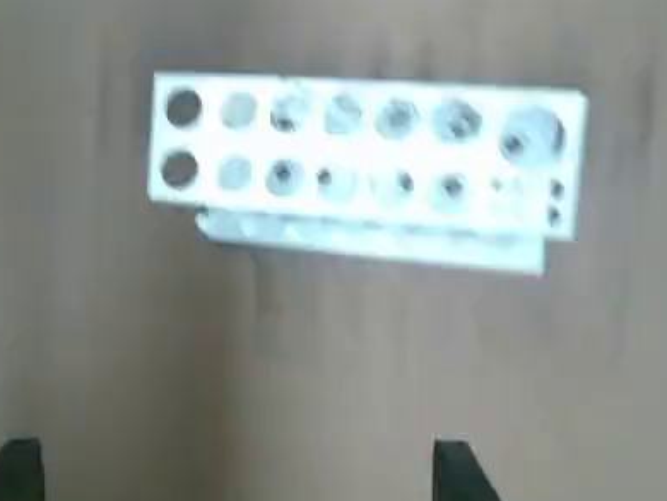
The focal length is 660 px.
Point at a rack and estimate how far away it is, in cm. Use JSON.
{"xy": [363, 166], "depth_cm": 33.9}
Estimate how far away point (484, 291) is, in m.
0.42
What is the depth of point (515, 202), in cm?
32.1
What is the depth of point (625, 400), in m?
0.40
